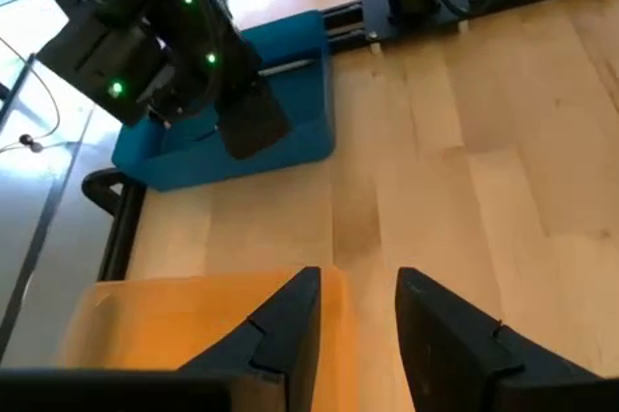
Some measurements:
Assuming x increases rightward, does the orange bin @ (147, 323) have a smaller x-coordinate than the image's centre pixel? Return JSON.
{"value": "yes"}

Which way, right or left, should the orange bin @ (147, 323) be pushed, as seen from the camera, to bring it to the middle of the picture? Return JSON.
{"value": "right"}

